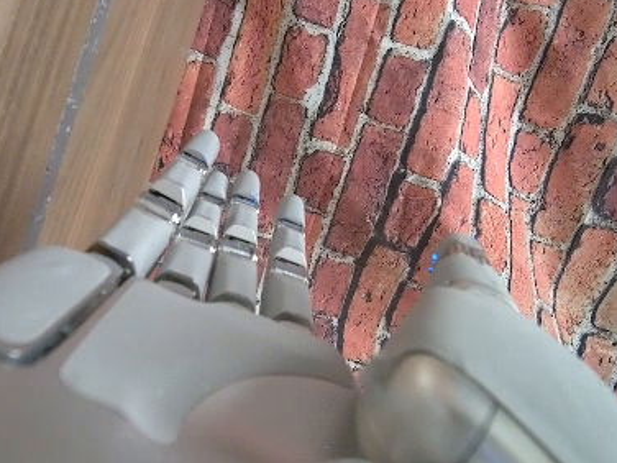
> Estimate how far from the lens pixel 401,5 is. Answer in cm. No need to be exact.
51 centimetres
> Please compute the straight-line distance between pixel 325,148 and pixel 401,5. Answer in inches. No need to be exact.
8 inches
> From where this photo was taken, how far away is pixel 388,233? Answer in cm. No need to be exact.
56 centimetres
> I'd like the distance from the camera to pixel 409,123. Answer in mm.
522 millimetres
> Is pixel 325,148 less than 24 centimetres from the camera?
No
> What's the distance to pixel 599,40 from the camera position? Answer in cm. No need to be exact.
58 centimetres
